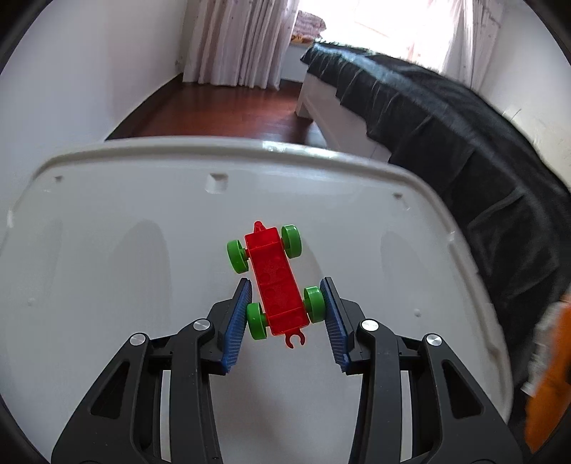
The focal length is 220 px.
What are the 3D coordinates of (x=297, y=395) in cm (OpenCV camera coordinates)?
(0.6, 10.2, 11.0)

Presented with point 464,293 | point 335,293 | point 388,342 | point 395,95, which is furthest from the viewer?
point 395,95

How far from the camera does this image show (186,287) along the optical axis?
0.138m

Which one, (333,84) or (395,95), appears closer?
(395,95)

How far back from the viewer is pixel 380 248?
204 millimetres

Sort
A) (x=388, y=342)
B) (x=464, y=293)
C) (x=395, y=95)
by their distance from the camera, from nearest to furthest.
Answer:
(x=388, y=342) < (x=464, y=293) < (x=395, y=95)

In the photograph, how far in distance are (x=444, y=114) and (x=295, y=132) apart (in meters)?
0.961

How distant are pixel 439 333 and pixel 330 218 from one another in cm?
15.9

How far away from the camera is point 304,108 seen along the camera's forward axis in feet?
3.951

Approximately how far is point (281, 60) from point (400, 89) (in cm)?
150.6

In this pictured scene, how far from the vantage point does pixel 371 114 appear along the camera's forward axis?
0.487 meters

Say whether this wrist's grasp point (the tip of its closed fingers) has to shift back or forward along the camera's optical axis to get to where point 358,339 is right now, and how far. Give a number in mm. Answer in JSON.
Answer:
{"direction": "back", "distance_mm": 58}

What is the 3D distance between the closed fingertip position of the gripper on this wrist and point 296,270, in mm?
39

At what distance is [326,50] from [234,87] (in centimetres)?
105.3

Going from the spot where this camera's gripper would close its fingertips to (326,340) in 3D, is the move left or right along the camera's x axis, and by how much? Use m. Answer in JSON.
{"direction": "right", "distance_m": 0.027}

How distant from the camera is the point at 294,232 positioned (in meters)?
0.120

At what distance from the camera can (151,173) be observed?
0.635ft

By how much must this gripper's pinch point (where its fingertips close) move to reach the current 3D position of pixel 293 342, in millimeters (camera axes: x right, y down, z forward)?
(4, 39, 4)

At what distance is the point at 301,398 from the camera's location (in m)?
0.109

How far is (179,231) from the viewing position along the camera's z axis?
16.3 cm

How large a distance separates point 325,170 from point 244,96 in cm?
151.4

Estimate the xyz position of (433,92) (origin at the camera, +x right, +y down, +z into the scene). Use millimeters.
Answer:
(316, -304, 324)

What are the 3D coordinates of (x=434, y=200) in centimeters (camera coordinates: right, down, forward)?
(22.8, -5.0, 28.5)

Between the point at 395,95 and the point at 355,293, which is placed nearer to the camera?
the point at 355,293

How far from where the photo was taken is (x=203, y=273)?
0.148 meters

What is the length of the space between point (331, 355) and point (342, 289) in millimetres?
54

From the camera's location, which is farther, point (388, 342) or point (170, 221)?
point (170, 221)
